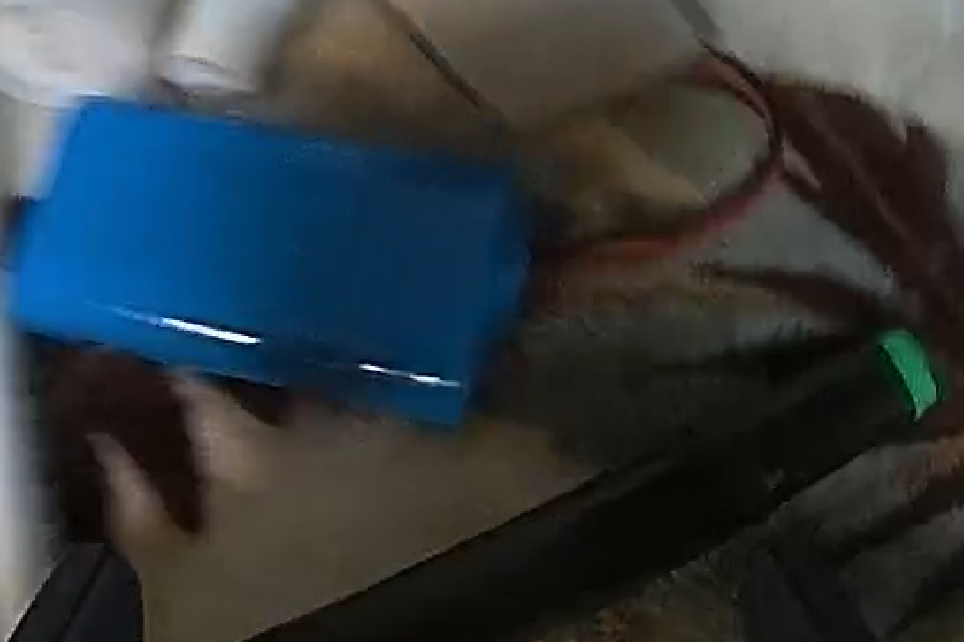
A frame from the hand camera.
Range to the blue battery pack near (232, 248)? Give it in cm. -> Around 12.8 cm.
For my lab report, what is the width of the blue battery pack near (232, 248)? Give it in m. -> It's about 0.030 m across.
